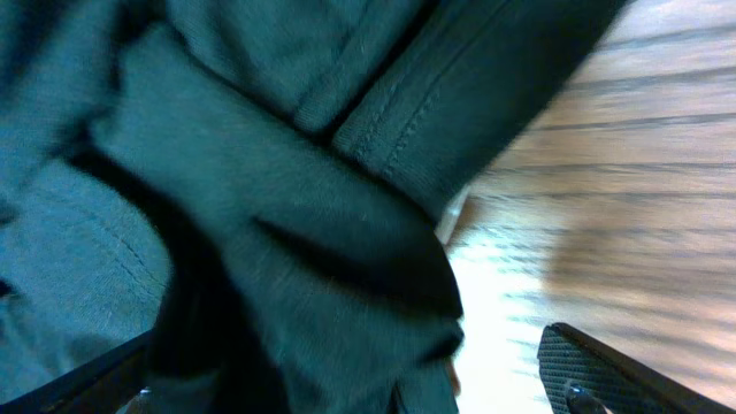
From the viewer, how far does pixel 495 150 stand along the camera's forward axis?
84mm

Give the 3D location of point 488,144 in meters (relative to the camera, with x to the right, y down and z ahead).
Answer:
(0.028, -0.014, 0.084)

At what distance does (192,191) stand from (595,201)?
4.12 inches

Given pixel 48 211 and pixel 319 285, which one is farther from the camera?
pixel 48 211

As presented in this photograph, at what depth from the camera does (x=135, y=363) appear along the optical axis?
0.240 ft

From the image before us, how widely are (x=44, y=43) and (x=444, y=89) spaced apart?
9.2cm

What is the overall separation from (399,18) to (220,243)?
0.069 m

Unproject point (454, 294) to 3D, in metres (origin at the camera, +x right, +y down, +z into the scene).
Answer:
(0.021, 0.021, 0.086)

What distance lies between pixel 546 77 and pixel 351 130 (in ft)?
0.145

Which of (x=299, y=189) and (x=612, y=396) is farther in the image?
(x=299, y=189)

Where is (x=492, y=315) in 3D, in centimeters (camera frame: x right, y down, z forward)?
(4.0, 3.5, 11.7)

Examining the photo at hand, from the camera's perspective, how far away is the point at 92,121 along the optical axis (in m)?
0.098

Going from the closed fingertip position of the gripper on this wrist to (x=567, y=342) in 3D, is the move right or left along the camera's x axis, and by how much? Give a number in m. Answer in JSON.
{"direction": "right", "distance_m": 0.045}

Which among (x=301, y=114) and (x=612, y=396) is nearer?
(x=612, y=396)

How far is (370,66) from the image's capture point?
8.6cm

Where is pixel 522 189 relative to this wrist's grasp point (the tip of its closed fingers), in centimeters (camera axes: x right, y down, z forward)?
(4.3, -3.9, 0.6)

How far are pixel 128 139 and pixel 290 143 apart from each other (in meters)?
0.046

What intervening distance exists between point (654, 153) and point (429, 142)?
55mm

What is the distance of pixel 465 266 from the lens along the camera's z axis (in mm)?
114

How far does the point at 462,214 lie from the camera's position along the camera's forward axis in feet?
0.355

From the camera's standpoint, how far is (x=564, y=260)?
0.104 metres

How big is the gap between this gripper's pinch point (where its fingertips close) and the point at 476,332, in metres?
0.045

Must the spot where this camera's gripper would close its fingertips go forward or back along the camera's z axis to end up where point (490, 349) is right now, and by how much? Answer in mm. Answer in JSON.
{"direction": "forward", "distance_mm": 27}

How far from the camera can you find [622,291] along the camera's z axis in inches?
4.02

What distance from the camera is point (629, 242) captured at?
0.319 ft
